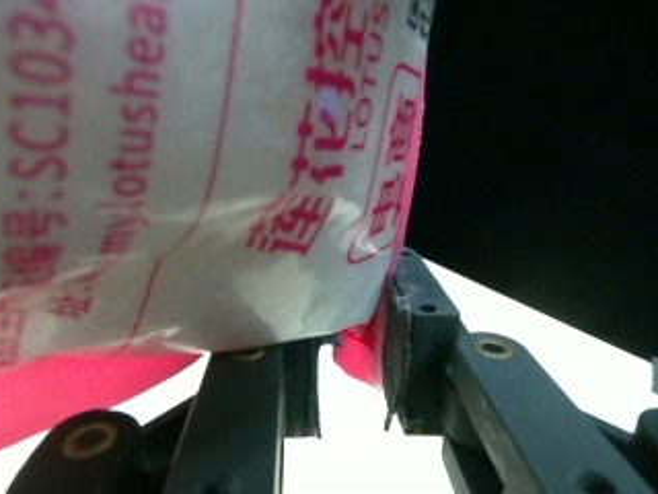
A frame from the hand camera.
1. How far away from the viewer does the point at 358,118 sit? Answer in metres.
about 0.060 meters
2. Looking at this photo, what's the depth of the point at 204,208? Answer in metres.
about 0.054 meters
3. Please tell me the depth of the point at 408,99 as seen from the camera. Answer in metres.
about 0.067 meters
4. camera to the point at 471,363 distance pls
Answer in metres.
about 0.070 meters
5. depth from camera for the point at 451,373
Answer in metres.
about 0.077 meters
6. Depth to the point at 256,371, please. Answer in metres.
about 0.068 meters
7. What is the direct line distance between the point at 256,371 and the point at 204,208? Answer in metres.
about 0.028 meters
